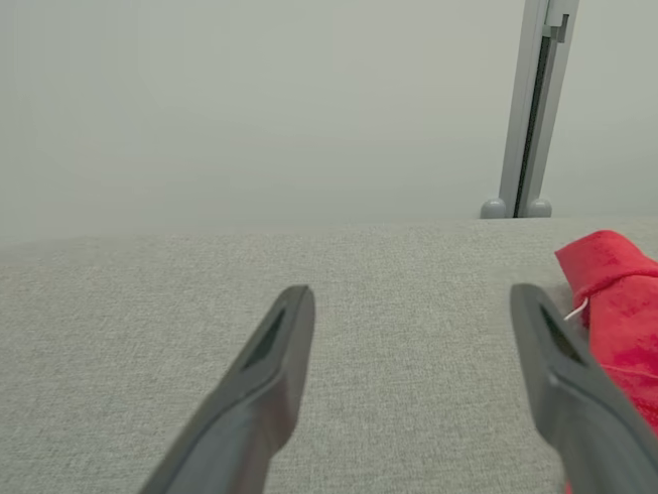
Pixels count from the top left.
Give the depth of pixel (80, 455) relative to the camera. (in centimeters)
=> 23.8
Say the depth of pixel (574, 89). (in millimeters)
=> 659
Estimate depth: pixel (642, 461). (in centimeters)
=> 5.8
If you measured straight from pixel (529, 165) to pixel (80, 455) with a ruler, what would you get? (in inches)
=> 27.0
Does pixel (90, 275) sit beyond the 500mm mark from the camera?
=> no
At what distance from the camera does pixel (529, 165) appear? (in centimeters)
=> 73.4
